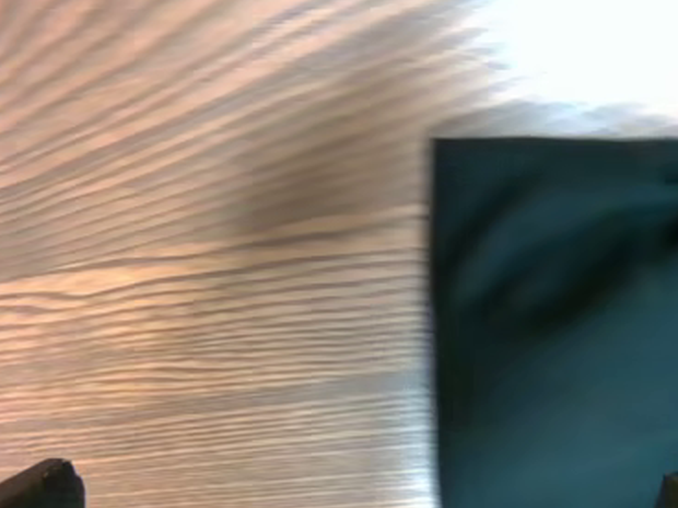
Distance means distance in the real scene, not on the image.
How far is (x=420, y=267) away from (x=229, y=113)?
3.85 inches

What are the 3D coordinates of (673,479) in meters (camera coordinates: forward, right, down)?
(0.087, 0.051, 0.035)

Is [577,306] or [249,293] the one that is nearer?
[577,306]

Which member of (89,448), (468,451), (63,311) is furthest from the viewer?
(89,448)

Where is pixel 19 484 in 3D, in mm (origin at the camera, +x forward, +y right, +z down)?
(82, -44, 32)

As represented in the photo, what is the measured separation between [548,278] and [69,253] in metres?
0.20

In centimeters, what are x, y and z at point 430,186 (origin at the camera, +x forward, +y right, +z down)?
(23.5, 3.6, -2.6)

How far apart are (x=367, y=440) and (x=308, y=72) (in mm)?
164

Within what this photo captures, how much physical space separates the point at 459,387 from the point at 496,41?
0.428 feet

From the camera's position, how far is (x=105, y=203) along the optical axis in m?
0.26

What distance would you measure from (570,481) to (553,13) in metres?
0.18

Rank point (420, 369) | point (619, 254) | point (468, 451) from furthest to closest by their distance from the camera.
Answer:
point (420, 369), point (468, 451), point (619, 254)

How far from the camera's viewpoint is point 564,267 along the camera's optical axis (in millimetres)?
209

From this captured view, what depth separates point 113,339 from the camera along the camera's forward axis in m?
0.28

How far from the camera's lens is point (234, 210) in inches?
9.91

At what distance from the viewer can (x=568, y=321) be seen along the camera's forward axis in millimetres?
206

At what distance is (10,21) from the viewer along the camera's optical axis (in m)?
0.24

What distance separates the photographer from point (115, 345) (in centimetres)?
28.1

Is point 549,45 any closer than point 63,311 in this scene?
Yes

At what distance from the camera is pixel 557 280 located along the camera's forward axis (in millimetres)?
209

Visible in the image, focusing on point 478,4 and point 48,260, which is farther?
point 48,260

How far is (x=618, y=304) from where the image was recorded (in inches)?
7.85

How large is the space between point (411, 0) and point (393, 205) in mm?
75
